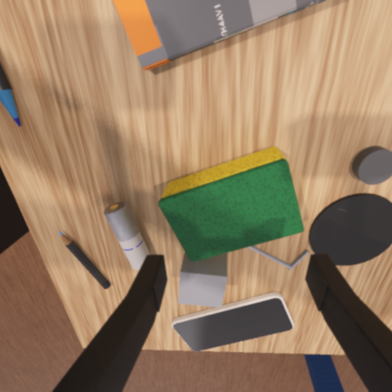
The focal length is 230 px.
Of the two, the pencil near [85, 261] and the cube near [203, 281], which is closest to the camera?
Answer: cube
Compared with the sponge near [233, 205], is the coaster near [355, 229] farther from the camera?
Answer: Yes.
I need to know which of the phone near [234, 322] and the hex key near [279, 260] is farther from the camera.
Answer: phone
what's the gap in depth from the cap near [375, 165] to the spot at [64, 153]
Give it in cm. Round it.
Answer: 4
Along the viewing direction, how far away is the battery near [126, 233], in cm? Round it.
Answer: 22
So is the spot at [391, 159] further from the camera than 30 centimetres, would you say?
Answer: No.
Please tell me the depth of the spot at [369, 27] as seen from the camera. Give it in cm. Round it.
Answer: 14
depth check: the spot at [153, 175] vs the spot at [234, 67], which is farther
Answer: spot at [153, 175]
